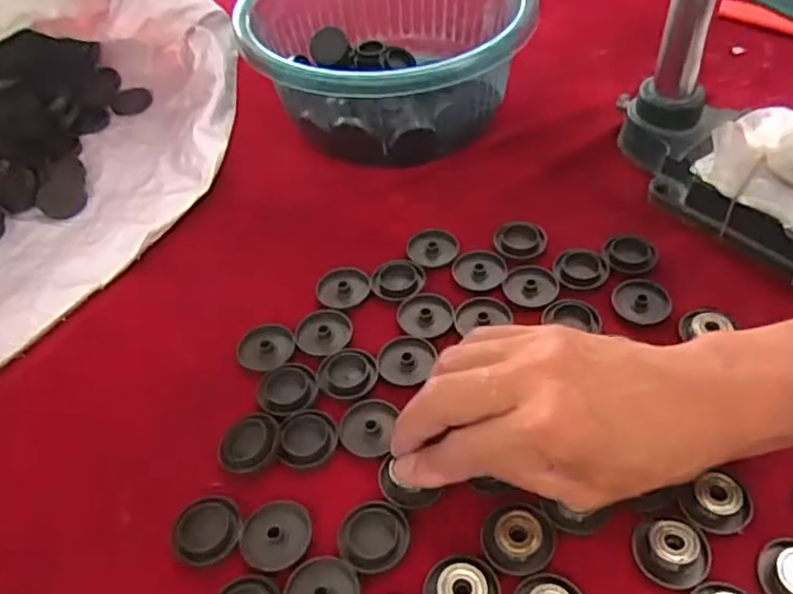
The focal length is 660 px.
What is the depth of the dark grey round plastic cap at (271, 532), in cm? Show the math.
Opposite edges: (239, 538), (312, 538)
Physical span ≈ 3.4 cm
Apparent span = 312 - 239 = 73 px
Distance = focal length · physical span / apparent span = 660 · 3.4 / 73 = 30.7 cm
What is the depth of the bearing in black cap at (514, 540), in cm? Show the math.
Opposite edges: (481, 540), (555, 540)
Physical span ≈ 3.4 cm
Apparent span = 555 - 481 = 74 px
Distance = focal length · physical span / apparent span = 660 · 3.4 / 74 = 30.3 cm
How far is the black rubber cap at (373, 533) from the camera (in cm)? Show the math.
Opposite edges: (374, 501), (373, 574)
Physical span ≈ 3.4 cm
Apparent span = √((374 - 373)² + (574 - 501)²) = 73 px
Distance = focal length · physical span / apparent span = 660 · 3.4 / 73 = 30.7 cm
